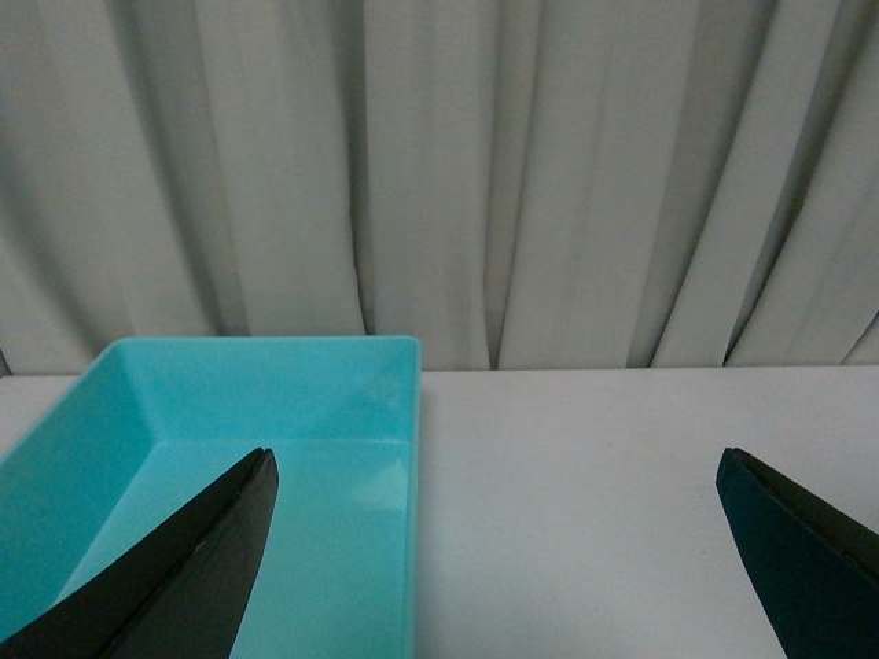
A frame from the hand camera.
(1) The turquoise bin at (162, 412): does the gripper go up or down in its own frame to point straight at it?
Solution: Down
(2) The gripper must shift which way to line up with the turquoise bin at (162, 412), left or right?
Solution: Left
